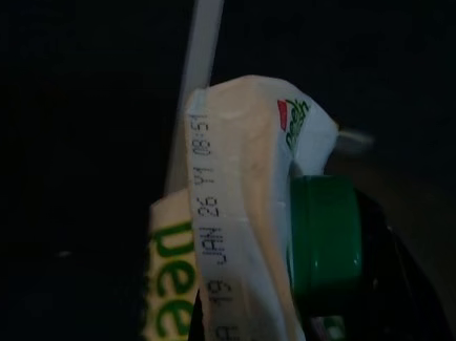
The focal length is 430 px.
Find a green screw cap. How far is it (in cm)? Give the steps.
Position in the image: (325, 255)
Opposite edges: (325, 176), (325, 314)
Size in pixels = 314 - 176 = 138 px
Physical size ≈ 2.5 cm
Distance = focal length * physical size / size in pixels = 430 * 2.5 / 138 = 7.8 cm
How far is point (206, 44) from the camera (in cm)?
57.5
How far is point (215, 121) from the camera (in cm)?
8.1
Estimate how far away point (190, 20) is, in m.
0.564
